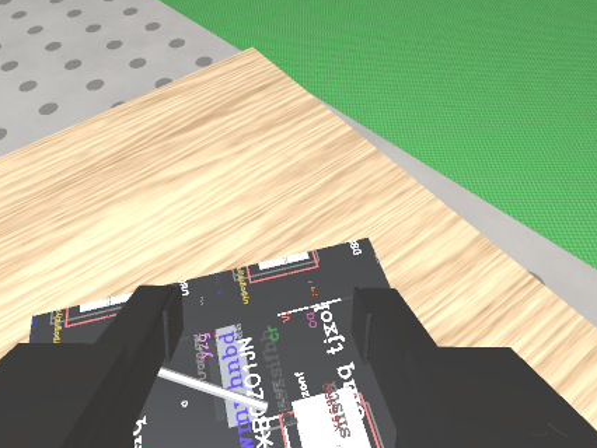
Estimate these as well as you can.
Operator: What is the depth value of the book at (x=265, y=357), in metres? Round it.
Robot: 0.18 metres
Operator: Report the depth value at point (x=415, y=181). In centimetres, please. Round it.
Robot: 26 centimetres
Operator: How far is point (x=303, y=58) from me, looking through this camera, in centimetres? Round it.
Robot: 164 centimetres
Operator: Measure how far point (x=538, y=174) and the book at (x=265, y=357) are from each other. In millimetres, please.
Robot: 1364 millimetres
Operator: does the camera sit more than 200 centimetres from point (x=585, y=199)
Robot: No
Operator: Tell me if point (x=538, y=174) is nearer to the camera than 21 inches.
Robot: No
